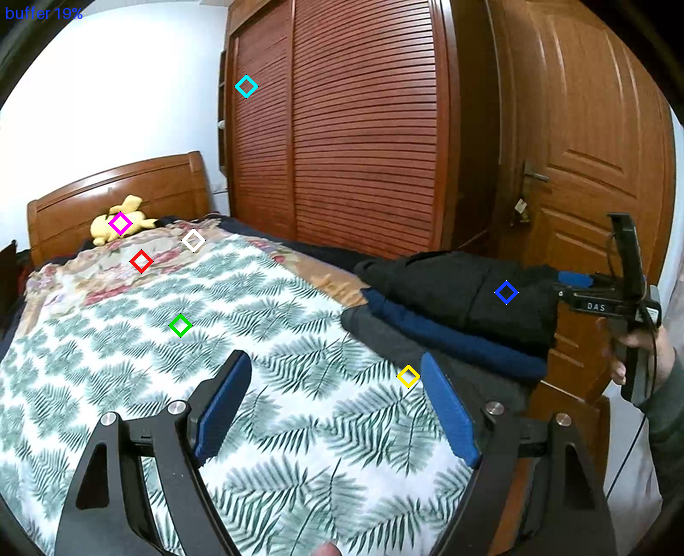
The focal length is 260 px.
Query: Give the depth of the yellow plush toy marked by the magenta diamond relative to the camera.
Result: approx. 1142 mm
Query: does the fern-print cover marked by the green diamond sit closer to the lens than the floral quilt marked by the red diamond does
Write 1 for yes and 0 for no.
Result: 1
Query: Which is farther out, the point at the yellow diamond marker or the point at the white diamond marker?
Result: the point at the white diamond marker
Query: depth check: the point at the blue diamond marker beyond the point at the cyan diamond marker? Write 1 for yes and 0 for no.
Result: 0
